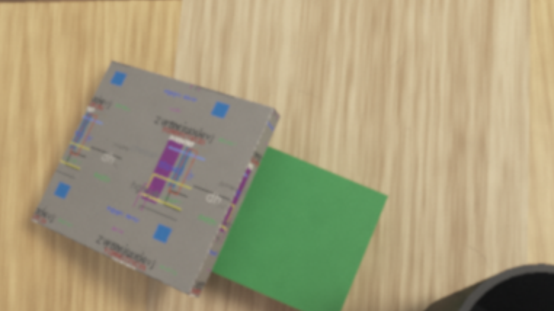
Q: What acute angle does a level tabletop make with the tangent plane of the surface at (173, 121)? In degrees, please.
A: 18
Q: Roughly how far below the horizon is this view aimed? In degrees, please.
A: 75
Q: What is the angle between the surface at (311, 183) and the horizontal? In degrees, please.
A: 0
